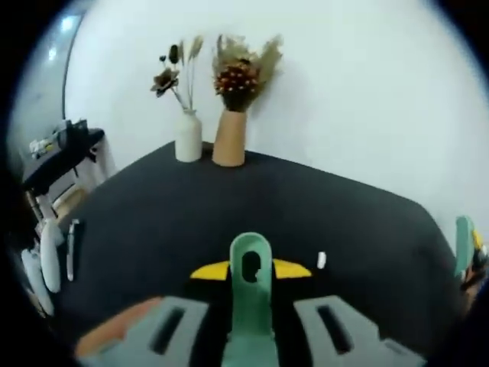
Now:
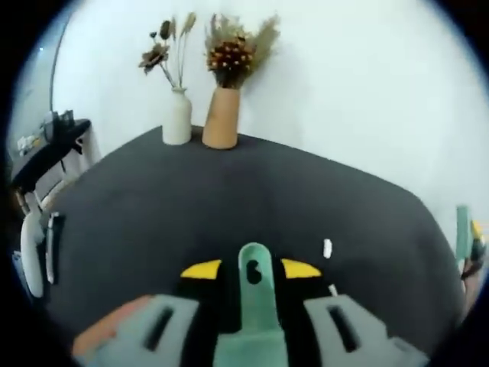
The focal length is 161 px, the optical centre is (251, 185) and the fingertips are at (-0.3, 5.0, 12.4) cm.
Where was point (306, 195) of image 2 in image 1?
[308, 209]
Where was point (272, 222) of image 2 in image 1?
[274, 233]
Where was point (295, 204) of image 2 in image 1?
[297, 217]
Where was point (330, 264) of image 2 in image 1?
[327, 272]
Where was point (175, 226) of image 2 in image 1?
[187, 236]
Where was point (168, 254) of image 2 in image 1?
[179, 258]
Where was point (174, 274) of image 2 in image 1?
[184, 275]
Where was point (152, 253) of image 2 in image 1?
[165, 258]
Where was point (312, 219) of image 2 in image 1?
[313, 231]
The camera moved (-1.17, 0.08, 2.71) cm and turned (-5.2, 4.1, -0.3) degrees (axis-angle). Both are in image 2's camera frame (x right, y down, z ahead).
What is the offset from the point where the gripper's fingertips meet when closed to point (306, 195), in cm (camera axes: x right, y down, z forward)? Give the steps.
Same point in image 1: (308, 209)
Lens distortion: too large to triangulate
Estimated depth ≈ 28.4 cm
Right of the camera ≈ 10.0 cm
Down from the camera ≈ 1.8 cm
From the fingertips = (right, down, depth) - fingertips = (10.0, 1.8, 28.4) - (-0.3, 5.0, 12.4) = (10.3, -3.2, 16.0) cm
Between the fingers? no
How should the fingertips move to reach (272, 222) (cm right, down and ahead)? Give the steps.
Same point in image 1: (274, 233)
Lens distortion: small
Without the rotation = (274, 233) rotated by (5.2, -4.1, 0.3) degrees = (262, 217)
Shift in x = 262 - 272 = -10 px
Pixels from centre = 262 - 251 = 11 px
Depth = (focal length * move right - pixels from centre * move ahead) / shift = (161 * (-1.17) - 11 * 2.71) / (-10) = (-188.37 - 29.81) / (-10) = -218.18 / (-10) = 21.8 cm
Right of the camera ≈ 2.8 cm
Down from the camera ≈ 5.2 cm
From the fingertips = (right, down, depth) - fingertips = (2.8, 5.2, 21.8) - (-0.3, 5.0, 12.4) = (3.1, 0.2, 9.4) cm
Between the fingers? no
